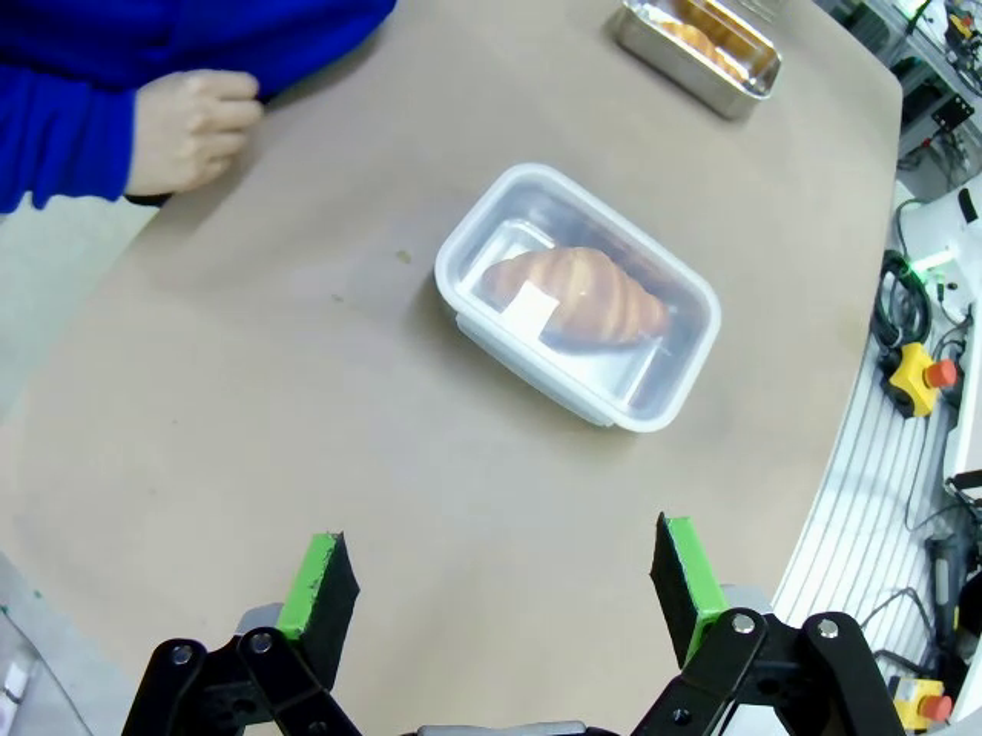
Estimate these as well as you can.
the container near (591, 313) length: 19.4 centimeters
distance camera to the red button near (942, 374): 57.6 centimeters
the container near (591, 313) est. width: 13.5 centimeters
